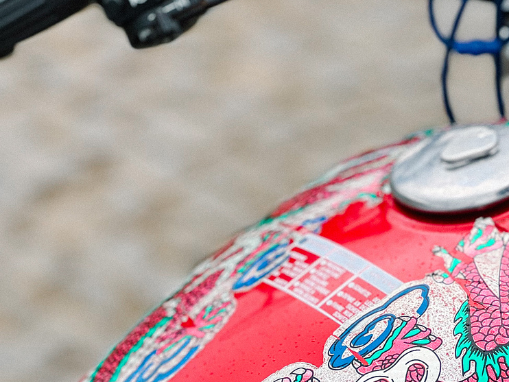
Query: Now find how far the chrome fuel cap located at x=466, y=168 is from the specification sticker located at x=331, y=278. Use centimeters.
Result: 9.3 cm.
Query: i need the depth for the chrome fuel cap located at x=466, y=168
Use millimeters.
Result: 866 mm.
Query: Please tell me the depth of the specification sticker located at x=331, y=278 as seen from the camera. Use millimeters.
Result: 838 mm.
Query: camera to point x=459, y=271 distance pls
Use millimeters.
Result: 824 mm.
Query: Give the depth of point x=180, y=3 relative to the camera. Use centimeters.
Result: 91.6 cm.
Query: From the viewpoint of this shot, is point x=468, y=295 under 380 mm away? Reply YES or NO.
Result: NO.
